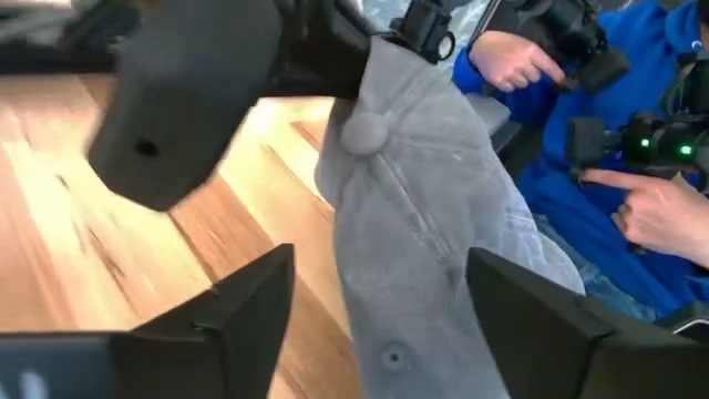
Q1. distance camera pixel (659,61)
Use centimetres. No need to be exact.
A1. Approximately 63 cm.

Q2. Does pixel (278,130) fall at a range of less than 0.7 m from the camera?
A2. Yes.

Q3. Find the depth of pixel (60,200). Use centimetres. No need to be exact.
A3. It's 19 cm away.

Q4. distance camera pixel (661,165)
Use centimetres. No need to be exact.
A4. Estimated at 47 cm.

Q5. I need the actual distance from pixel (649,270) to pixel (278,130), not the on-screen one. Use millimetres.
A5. Best guess: 636 mm.

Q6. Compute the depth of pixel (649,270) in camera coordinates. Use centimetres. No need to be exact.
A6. I'd say 58 cm.

